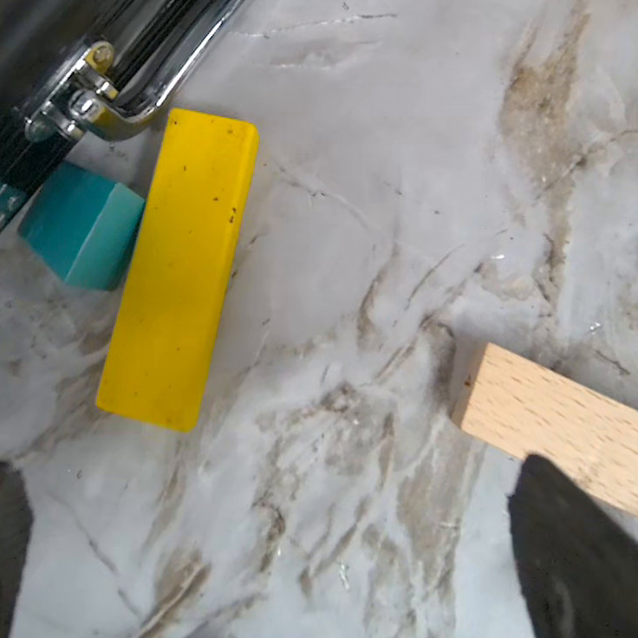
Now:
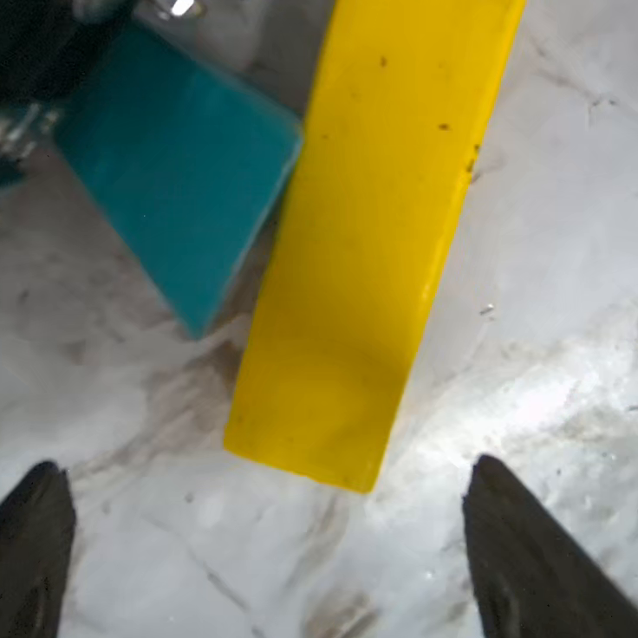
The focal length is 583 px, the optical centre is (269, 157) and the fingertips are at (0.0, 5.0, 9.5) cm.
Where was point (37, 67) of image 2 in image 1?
[8, 164]
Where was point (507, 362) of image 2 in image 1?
[281, 356]
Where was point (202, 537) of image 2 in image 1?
[86, 507]
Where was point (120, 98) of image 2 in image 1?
[52, 196]
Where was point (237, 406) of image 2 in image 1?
[106, 374]
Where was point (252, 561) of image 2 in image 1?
[120, 527]
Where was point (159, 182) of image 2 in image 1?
[64, 227]
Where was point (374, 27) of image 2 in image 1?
[179, 152]
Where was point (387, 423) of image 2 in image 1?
[199, 381]
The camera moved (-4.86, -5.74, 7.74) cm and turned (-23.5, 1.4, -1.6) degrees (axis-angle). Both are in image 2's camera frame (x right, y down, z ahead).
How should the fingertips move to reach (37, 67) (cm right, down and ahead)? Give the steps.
Match in image 1: (8, 164)
Lens distortion: small
Corrected for the turn = (8, 164) rotated by (23.5, -1.4, 1.6) degrees = (-30, -98)
Parallax in y = -98 - 67 = -165 px
Pixels from centre = -98 - 157 = -255 px
Depth = (focal length × move down - pixels from centre × move ahead) / parallax = (583 × (-5.74) - (-255) × 7.74) / (-165) = (-3346.42 - (-1973.7)) / (-165) = -1372.72 / (-165) = 8.3 cm
Right of the camera = (x - centre x) × depth / focal length = (37 - 269) × 8.3 / 583 = -3.3 cm
Down from the camera = (y - centre y) × depth / focal length = (67 - 157) × 8.3 / 583 = -1.3 cm
From the fingertips = (right, down, depth) - fingertips = (-3.3, -1.3, 8.3) - (0.0, 5.0, 9.5) = (-3.3, -6.3, -1.2) cm
Between the fingers? no
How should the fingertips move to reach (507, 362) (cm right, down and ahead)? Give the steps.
Match in image 1: (281, 356)
Lens distortion: small
Corrected for the turn = (281, 356) rotated by (23.5, -1.4, 1.6) degrees = (264, 110)
Parallax in y = 110 - 362 = -252 px
Pixels from centre = 110 - 157 = -47 px
Depth = (focal length × move down - pixels from centre × move ahead) / parallax = (583 × (-5.74) - (-47) × 7.74) / (-252) = (-3346.42 - (-363.78)) / (-252) = -2982.64 / (-252) = 11.8 cm
Right of the camera ≈ 4.9 cm
Down from the camera ≈ 3.9 cm
From the fingertips = (right, down, depth) - fingertips = (4.9, 3.9, 11.8) - (0.0, 5.0, 9.5) = (4.9, -1.1, 2.3) cm
Between the fingers? no
